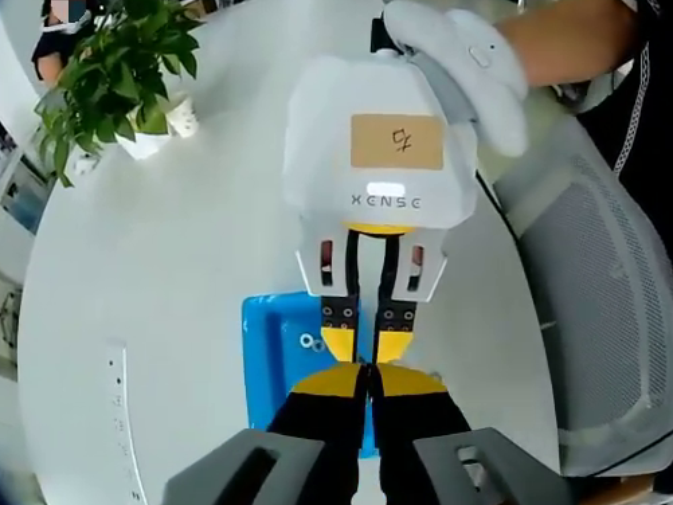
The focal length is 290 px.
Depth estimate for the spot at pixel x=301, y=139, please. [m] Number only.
0.080
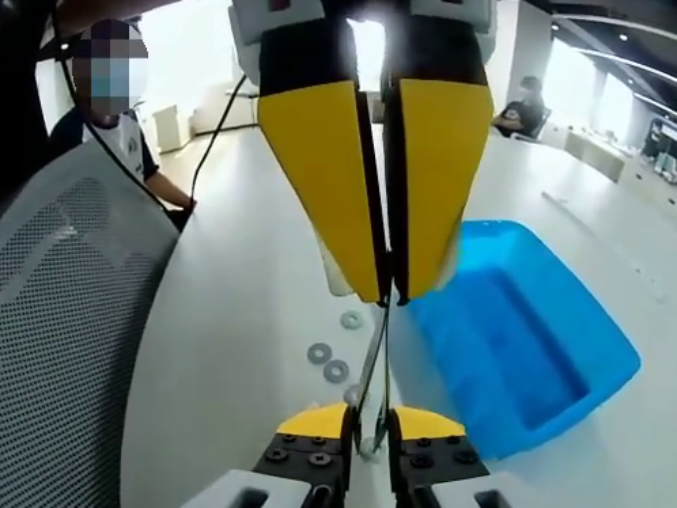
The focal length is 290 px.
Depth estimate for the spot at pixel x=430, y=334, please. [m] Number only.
0.174
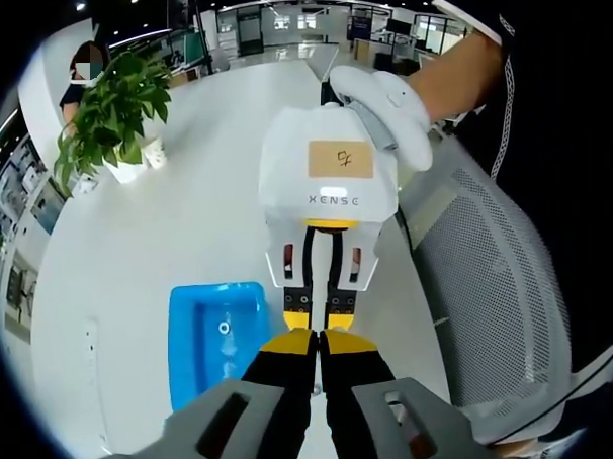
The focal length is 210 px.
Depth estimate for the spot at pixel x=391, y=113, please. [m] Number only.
0.072
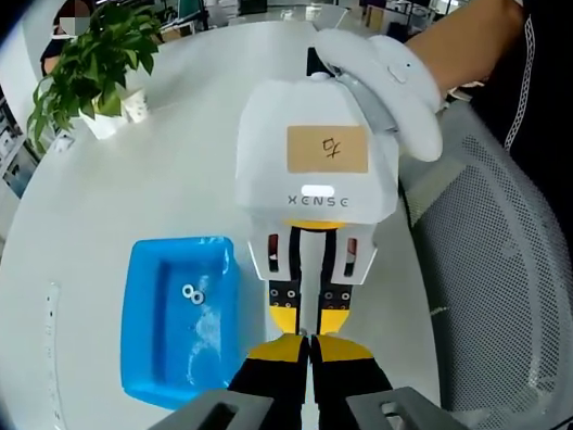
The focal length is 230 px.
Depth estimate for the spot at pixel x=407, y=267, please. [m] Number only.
0.239
